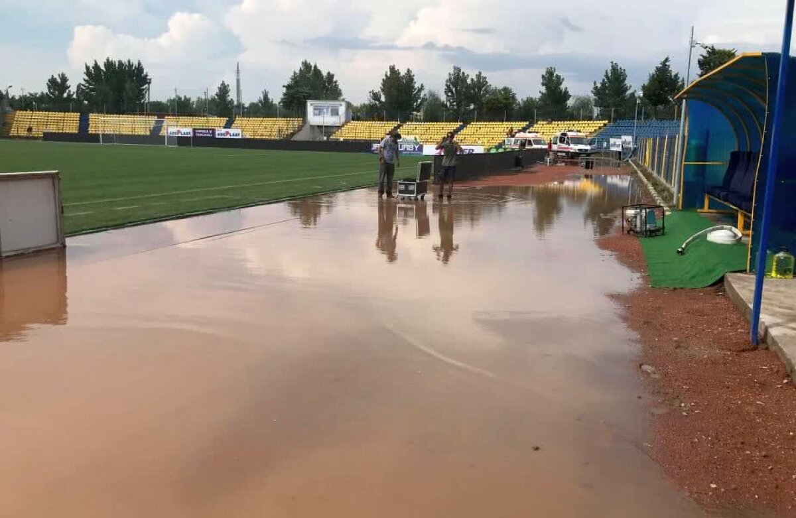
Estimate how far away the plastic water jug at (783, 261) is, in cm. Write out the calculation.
Edges: (783, 247), (783, 278)
Physical size ≈ 38.3 cm
Size in the image = 278 − 247 = 31 px
Focal length ≈ 700 px
Distance from the camera = focal length × physical size / size in the image = 700 × 38.3 / 31 = 864.8 cm
